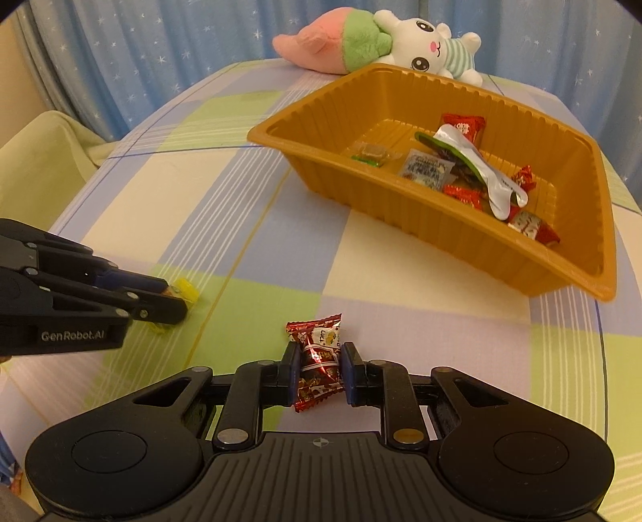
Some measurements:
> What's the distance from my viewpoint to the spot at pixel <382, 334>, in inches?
7.0 inches.
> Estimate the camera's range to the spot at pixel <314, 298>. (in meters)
0.199 meters.
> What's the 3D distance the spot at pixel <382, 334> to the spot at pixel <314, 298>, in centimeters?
5.1 centimeters.
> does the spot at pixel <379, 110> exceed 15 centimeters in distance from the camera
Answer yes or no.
Yes.
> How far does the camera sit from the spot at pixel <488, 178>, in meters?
0.214 meters.
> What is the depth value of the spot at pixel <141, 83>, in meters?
0.767 meters.
